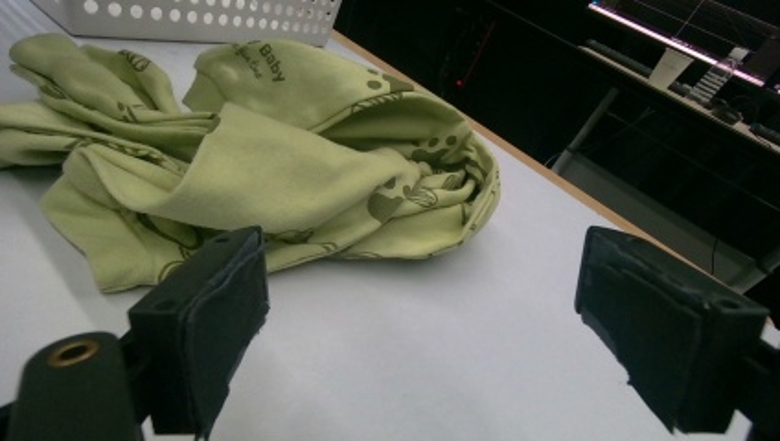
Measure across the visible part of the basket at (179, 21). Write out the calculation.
Physical size ≈ 26.1 cm
Edges: (57, 22), (333, 22)
Size in the image = 333 − 57 = 276 px
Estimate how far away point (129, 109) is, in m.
0.171
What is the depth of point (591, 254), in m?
0.092
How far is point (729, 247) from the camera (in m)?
1.499
